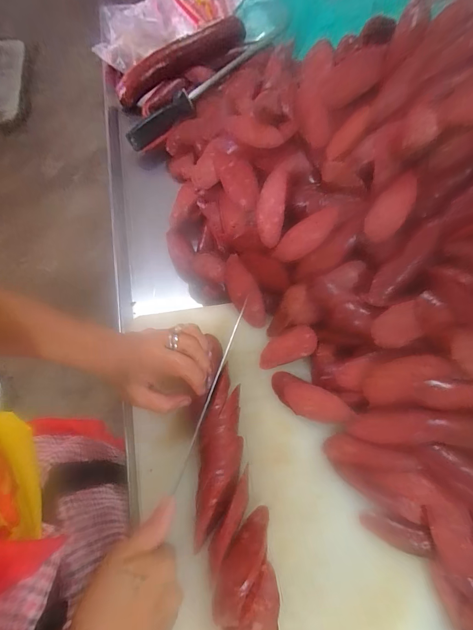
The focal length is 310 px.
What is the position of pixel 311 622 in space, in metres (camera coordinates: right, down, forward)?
(0.070, 0.287, 0.244)

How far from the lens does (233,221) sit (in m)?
0.433

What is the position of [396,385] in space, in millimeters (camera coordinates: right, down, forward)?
(165, 77, 306)

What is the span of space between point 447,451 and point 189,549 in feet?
0.857

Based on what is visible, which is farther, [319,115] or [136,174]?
[136,174]

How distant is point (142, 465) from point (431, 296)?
0.344 meters

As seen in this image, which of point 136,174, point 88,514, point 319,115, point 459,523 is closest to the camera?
point 459,523

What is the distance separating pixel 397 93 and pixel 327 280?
0.208 meters

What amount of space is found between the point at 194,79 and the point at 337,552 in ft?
2.449

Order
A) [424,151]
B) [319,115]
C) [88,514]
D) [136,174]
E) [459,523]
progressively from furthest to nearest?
1. [136,174]
2. [319,115]
3. [424,151]
4. [88,514]
5. [459,523]

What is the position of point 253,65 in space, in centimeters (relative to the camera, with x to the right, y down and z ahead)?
(3.3, -43.7, 63.8)

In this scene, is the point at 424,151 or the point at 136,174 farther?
the point at 136,174

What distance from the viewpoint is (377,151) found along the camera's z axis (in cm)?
36.4

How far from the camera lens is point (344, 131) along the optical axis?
0.395 m

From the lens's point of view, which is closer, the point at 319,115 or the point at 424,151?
the point at 424,151

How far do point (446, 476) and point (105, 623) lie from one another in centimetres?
30.2

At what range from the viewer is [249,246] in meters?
0.412

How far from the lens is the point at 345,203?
1.202ft

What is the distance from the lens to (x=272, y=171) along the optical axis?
1.337ft

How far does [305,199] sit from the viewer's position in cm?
38.6

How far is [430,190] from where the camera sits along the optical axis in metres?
0.346

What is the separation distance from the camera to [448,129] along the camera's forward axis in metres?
0.323

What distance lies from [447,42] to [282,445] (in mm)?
439
